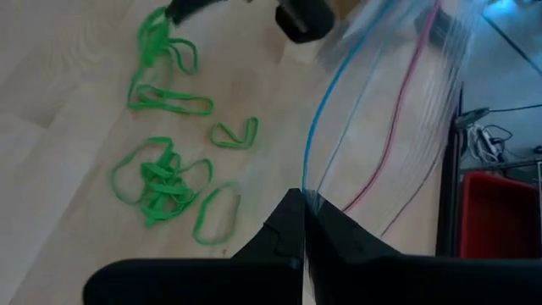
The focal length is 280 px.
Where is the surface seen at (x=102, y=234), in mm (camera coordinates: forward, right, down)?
(235, -147, 69)

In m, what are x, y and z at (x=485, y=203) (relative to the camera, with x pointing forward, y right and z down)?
(1.160, 0.902, 0.213)

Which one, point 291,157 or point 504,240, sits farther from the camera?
point 504,240

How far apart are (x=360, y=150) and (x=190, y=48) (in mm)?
260

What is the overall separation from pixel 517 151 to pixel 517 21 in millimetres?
1612

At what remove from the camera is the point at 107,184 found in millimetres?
244

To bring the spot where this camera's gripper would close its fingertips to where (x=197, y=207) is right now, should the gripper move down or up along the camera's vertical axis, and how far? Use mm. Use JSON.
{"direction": "down", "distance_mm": 36}

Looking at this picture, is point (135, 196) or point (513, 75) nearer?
point (135, 196)

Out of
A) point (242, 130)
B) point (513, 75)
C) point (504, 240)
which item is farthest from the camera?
point (513, 75)

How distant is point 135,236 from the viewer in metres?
0.246

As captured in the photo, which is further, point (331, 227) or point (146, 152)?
point (146, 152)

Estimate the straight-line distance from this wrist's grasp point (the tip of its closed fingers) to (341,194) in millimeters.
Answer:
269

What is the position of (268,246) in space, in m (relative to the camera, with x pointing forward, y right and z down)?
(0.062, -0.001, 0.021)

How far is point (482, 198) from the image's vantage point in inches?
45.83

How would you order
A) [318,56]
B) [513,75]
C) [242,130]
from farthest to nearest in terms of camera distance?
[513,75] > [318,56] > [242,130]

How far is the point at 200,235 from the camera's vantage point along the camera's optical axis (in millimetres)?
272

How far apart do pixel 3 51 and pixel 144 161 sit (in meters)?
0.143

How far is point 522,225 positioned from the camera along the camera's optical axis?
3.659ft

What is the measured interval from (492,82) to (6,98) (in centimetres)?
299.6

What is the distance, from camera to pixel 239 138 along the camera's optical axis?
31.3cm

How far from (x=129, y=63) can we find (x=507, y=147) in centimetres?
260.7

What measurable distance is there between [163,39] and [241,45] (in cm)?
9.2

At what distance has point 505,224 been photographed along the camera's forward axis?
113.2 centimetres

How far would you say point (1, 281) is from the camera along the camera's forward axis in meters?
0.201

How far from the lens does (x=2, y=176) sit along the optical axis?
0.698 ft

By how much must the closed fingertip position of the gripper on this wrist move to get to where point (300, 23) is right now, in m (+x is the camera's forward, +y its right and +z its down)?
(0.131, 0.013, -0.133)

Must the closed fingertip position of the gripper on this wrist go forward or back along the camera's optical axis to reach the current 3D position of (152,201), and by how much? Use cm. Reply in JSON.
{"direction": "forward", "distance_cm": 14.7}
